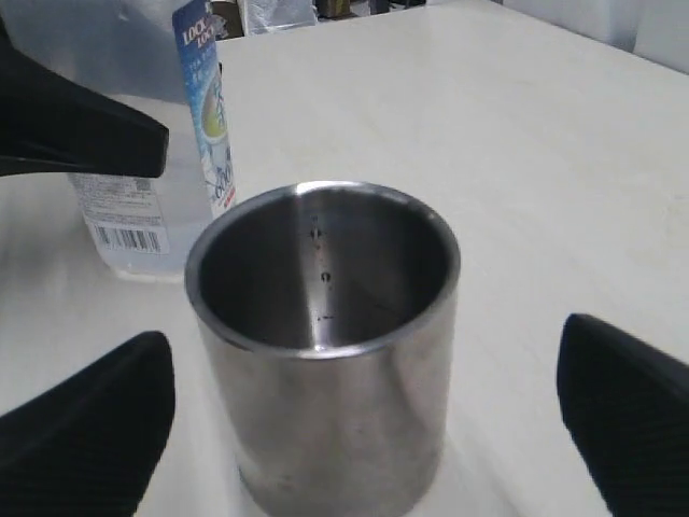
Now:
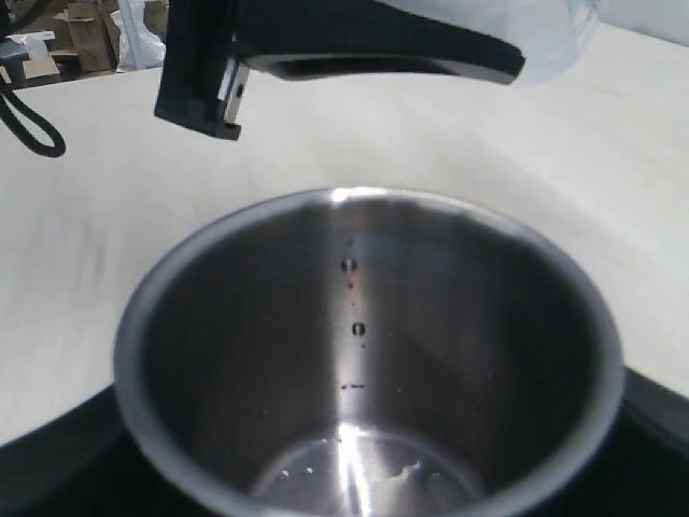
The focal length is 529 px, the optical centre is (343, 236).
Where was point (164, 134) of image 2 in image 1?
hidden
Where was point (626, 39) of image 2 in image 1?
[546, 32]
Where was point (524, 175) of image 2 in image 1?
[450, 155]
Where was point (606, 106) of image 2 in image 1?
[522, 95]
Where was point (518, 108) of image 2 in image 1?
[449, 97]
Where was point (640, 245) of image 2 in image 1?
[531, 210]
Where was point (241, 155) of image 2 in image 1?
hidden
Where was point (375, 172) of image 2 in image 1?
[328, 154]
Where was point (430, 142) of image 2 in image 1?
[374, 128]
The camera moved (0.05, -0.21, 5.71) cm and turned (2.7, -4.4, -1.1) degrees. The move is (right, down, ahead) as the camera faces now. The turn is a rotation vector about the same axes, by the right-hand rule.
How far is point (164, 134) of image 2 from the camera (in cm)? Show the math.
Match in image 1: hidden, so can't triangulate
Depth by eye ≈ 36.3 cm
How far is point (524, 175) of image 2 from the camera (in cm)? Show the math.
Match in image 1: (450, 155)
Lens distortion: small
Corrected for the turn = (450, 155) rotated by (-2.7, 4.4, 1.1) degrees = (494, 182)
Parallax in x = 494 - 524 = -30 px
Pixels from centre = 494 - 343 = 151 px
Depth = (focal length * move right - pixels from centre * move ahead) / parallax = (529 * 0.05 - 151 * 5.71) / (-30) = (26.45 - 862.21) / (-30) = -835.76 / (-30) = 27.9 cm
